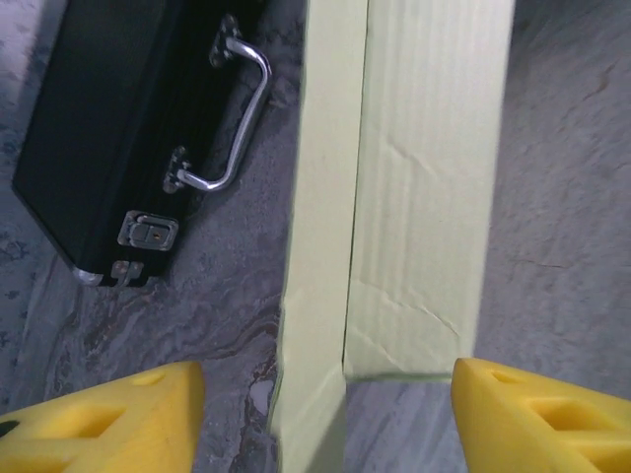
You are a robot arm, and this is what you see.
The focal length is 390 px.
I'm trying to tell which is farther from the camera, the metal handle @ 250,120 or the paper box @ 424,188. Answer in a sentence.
Of the metal handle @ 250,120 and the paper box @ 424,188, the one farther from the camera is the metal handle.
